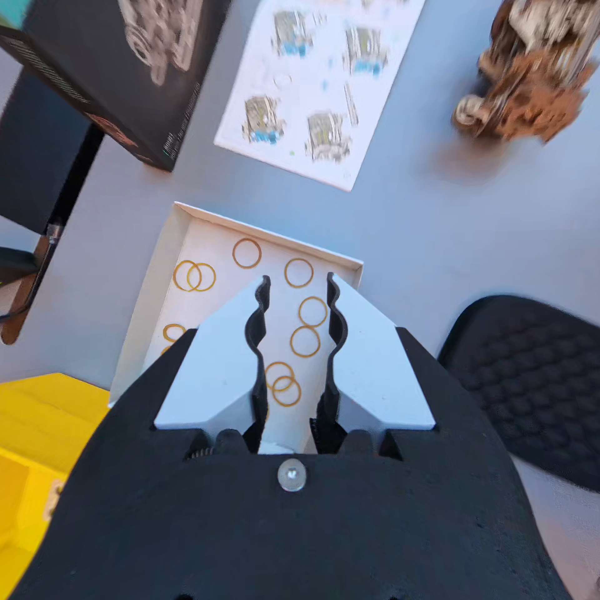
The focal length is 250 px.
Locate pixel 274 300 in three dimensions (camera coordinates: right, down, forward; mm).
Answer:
(-24, 0, 238)

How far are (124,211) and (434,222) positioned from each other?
0.976 ft

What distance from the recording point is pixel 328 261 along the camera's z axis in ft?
0.768

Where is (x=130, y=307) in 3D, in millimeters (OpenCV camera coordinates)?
(-168, 7, 249)

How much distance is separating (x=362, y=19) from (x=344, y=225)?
0.189 metres

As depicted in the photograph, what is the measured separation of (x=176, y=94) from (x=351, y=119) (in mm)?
156

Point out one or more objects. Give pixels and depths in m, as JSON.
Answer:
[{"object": "shallow white cardboard tray", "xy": [274, 238], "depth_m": 0.219}]

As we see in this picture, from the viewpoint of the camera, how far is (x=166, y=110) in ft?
0.701

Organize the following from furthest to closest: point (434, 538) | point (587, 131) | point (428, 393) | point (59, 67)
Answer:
point (587, 131)
point (59, 67)
point (428, 393)
point (434, 538)

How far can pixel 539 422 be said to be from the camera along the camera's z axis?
0.201 m

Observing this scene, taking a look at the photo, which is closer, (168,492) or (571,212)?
(168,492)

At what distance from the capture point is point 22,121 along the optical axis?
258 millimetres

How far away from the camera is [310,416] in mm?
235

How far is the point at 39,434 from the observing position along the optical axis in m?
0.166

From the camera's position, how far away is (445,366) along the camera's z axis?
21.6 cm

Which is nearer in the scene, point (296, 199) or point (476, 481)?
point (476, 481)

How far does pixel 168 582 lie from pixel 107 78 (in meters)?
0.243

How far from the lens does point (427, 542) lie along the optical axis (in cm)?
4.2
